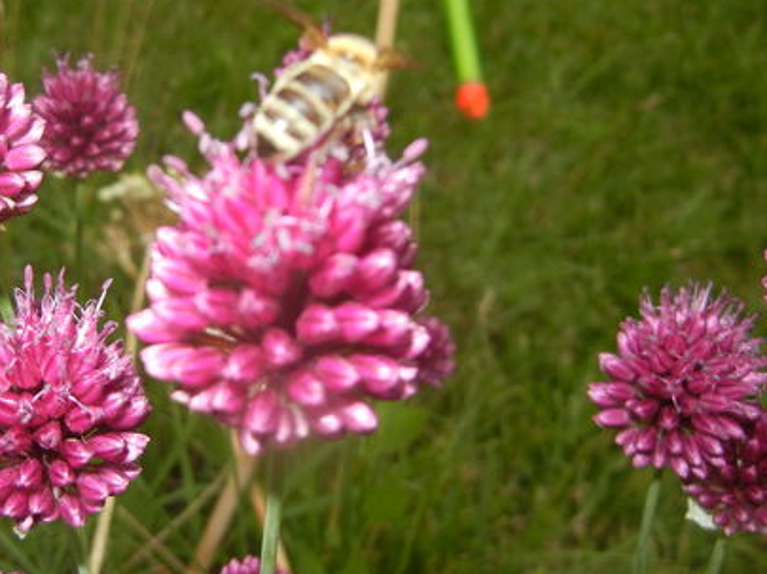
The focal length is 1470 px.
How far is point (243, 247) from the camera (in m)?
0.133
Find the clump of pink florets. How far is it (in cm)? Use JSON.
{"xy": [286, 294], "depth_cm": 13.5}
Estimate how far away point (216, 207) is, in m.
0.134
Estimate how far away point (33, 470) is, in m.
0.145
